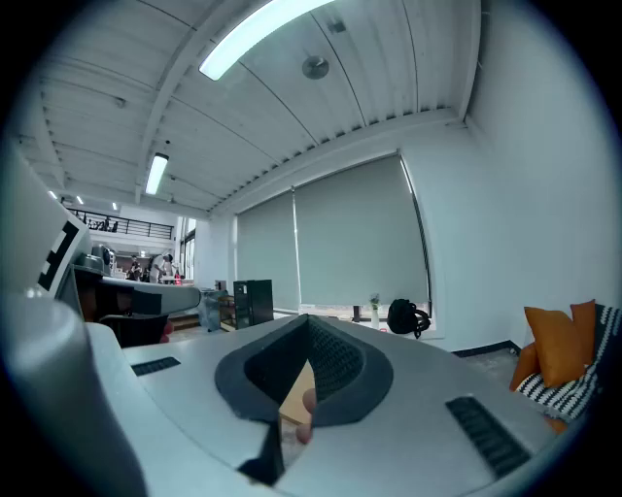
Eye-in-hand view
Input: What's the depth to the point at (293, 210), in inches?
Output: 92.8 inches
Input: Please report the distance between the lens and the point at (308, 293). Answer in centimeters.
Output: 208.3 centimeters
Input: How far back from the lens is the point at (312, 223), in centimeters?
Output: 214.7 centimeters
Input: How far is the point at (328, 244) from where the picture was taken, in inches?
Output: 78.3 inches
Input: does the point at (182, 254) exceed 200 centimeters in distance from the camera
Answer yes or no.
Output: Yes
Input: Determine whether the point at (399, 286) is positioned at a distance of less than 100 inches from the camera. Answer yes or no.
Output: Yes
